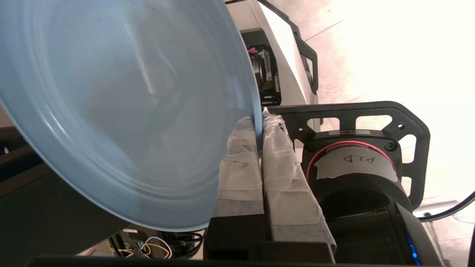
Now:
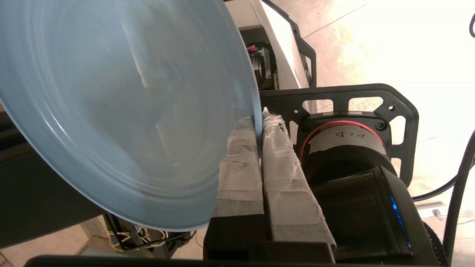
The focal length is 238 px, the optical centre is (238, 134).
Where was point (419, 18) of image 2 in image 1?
[422, 16]
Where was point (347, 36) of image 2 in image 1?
[348, 36]
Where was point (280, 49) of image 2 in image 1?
[281, 51]
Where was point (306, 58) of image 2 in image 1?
[307, 59]
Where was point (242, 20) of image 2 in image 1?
[242, 23]
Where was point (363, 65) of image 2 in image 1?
[365, 65]
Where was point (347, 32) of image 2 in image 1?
[348, 31]
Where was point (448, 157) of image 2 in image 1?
[452, 155]
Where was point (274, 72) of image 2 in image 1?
[274, 74]
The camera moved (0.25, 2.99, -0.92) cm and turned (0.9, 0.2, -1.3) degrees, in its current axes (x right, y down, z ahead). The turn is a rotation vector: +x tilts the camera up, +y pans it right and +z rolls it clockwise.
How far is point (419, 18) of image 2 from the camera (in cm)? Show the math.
In image 1: (422, 16)
Lens distortion: small
With the camera's turn undone = (422, 16) rotated by (-0.9, -0.2, 1.3) degrees = (422, 25)
Parallax in y = 25 − 18 = 7 px, too small to triangulate
Depth by eye ≈ 86.1 cm
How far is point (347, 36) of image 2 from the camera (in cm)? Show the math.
In image 1: (348, 36)
Lens distortion: small
With the camera's turn undone = (348, 36) rotated by (-0.9, -0.2, 1.3) degrees = (348, 43)
Parallax in y = 43 − 36 = 7 px, too small to triangulate
Depth by eye ≈ 94.7 cm
